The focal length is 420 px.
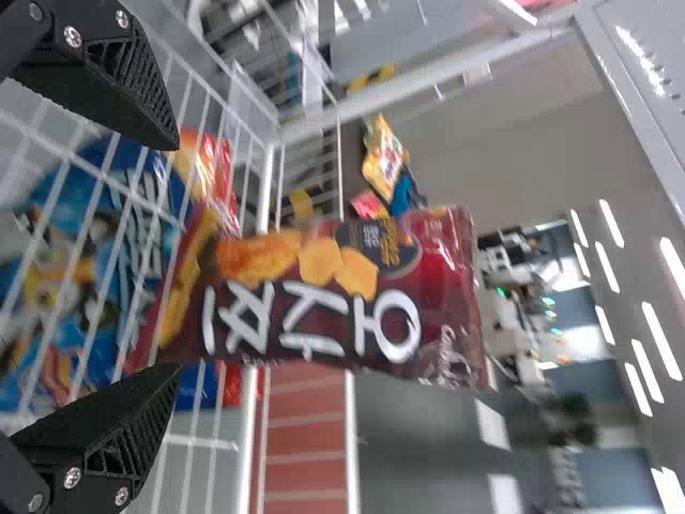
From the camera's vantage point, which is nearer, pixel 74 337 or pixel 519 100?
pixel 74 337

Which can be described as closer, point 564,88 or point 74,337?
point 74,337

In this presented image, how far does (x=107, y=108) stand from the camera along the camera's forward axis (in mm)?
122

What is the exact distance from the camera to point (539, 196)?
2.028 meters

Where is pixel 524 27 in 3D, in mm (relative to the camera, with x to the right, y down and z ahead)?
(168, -216, 396)

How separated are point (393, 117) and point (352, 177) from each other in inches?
27.51

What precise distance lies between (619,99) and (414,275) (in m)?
0.204

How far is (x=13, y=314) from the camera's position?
0.353 m

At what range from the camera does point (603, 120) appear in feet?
5.358

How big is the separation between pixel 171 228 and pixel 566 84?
1.680 metres

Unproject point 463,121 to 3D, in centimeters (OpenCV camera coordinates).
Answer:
(48.2, -55.1, 174.0)

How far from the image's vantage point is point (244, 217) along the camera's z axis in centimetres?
44.9

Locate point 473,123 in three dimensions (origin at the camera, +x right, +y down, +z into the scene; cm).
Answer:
(51.8, -53.8, 172.6)

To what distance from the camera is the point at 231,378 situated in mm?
366

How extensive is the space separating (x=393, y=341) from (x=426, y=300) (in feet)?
0.135

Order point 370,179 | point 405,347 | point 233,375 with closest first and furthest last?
point 405,347
point 233,375
point 370,179

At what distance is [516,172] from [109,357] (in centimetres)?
186.9

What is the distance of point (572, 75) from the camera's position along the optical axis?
157.4 cm

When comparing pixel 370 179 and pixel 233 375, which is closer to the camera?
pixel 233 375

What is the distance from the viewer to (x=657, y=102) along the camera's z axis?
292mm

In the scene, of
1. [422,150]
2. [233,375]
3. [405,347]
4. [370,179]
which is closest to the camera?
[405,347]

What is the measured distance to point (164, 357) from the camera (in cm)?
29.3

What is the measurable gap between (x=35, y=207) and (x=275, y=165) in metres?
0.290
